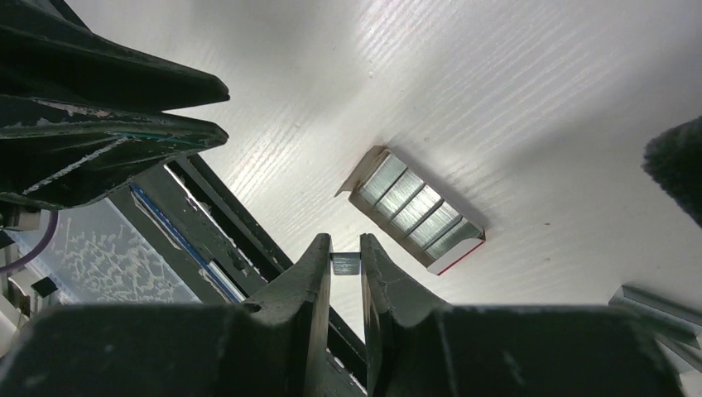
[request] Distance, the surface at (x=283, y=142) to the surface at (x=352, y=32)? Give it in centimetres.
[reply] 8.1
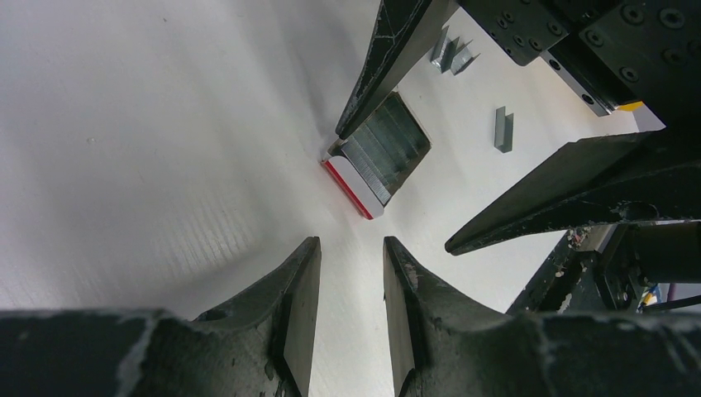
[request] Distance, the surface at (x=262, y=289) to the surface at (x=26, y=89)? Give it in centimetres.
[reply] 10.6
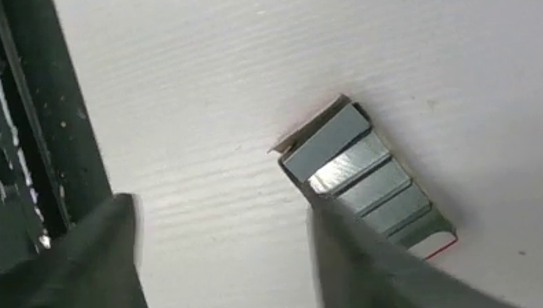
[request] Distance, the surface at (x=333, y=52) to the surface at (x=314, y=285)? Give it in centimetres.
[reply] 10.4
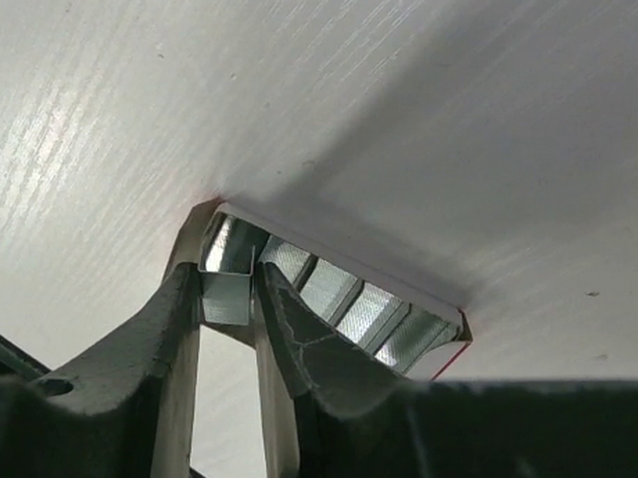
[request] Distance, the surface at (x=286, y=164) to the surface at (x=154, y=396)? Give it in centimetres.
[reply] 8.3
